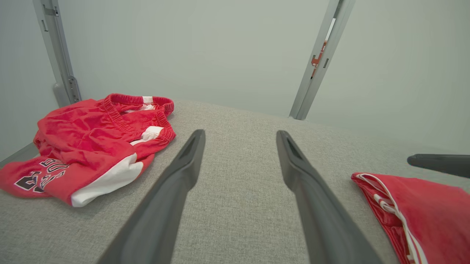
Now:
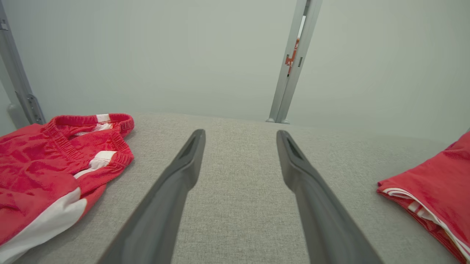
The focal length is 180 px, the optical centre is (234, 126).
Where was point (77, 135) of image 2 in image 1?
[126, 112]
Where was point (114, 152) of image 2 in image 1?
[161, 128]
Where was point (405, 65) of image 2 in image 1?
[435, 75]
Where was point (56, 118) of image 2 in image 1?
[111, 96]
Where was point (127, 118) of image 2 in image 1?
[169, 101]
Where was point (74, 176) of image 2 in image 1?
[130, 144]
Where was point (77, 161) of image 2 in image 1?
[130, 132]
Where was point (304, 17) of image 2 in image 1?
[334, 19]
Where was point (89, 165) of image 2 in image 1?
[141, 137]
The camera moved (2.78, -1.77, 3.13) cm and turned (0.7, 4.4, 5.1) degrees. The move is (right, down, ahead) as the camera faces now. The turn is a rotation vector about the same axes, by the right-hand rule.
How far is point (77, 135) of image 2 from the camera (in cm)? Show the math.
Same point in image 1: (126, 112)
Lens distortion: too large to triangulate
Depth ≈ 27.9 cm
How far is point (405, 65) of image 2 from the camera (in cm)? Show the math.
Same point in image 1: (435, 75)
Lens distortion: too large to triangulate
Depth ≈ 66.3 cm
